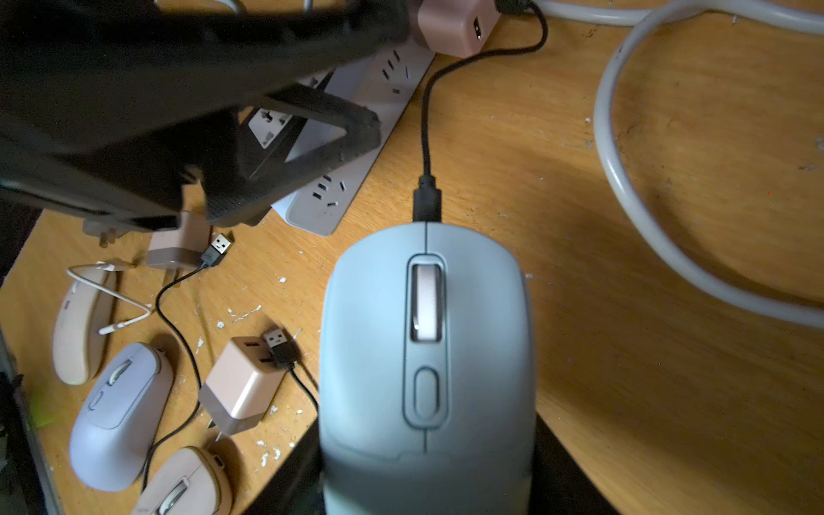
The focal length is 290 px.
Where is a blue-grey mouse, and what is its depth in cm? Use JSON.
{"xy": [425, 357], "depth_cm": 7.0}
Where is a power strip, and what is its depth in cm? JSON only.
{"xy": [392, 84], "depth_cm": 19.2}
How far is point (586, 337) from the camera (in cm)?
14.3
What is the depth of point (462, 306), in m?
0.074
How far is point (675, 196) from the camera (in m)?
0.141
